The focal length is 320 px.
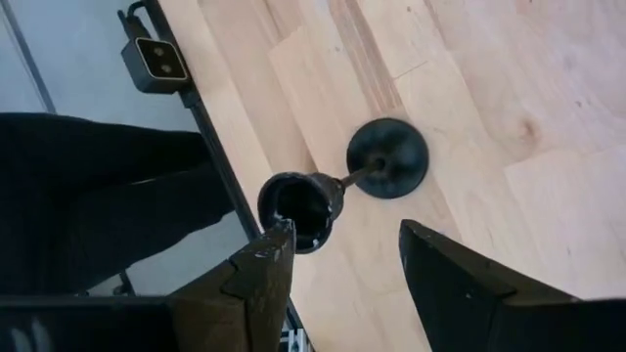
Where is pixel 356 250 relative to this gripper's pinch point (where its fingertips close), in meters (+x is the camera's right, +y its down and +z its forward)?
(0.029, 0.051, 0.194)

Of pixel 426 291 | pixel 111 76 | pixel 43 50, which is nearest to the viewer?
pixel 426 291

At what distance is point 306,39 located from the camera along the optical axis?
11.05 inches

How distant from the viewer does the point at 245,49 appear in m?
0.307

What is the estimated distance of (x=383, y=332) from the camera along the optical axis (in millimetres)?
309

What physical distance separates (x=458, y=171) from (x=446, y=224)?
46mm

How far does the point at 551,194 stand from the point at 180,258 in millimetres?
1451

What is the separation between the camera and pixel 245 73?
1.024 ft

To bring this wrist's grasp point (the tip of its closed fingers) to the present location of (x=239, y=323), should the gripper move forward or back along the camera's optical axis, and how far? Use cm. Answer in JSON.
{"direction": "back", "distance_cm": 5.5}

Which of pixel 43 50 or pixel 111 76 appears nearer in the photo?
pixel 111 76

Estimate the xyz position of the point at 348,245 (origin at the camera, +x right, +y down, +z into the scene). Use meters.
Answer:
(0.033, 0.065, 0.305)

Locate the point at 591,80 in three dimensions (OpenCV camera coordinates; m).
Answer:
(0.183, -0.064, 0.208)

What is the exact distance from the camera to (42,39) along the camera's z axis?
1.509 meters

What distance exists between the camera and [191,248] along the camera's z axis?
1367mm

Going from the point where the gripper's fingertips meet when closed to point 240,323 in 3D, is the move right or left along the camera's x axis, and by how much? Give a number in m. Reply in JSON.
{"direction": "left", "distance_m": 0.024}

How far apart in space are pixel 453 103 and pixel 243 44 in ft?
0.658

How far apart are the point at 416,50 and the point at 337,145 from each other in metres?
0.100

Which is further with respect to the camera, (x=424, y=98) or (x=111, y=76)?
(x=111, y=76)

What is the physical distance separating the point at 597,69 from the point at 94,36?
5.603 ft

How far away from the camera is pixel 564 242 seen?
232mm

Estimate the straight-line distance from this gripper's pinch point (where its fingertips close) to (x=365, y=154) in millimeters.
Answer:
170

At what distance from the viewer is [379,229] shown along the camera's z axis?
28.9 centimetres

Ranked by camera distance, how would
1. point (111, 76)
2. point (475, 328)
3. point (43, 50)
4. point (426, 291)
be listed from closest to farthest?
point (475, 328) → point (426, 291) → point (111, 76) → point (43, 50)

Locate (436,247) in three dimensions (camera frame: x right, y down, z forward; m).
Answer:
(0.031, 0.018, 0.081)

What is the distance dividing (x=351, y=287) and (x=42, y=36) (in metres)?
1.954

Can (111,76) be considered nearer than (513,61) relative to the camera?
No

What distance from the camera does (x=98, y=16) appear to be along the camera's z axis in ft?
4.357
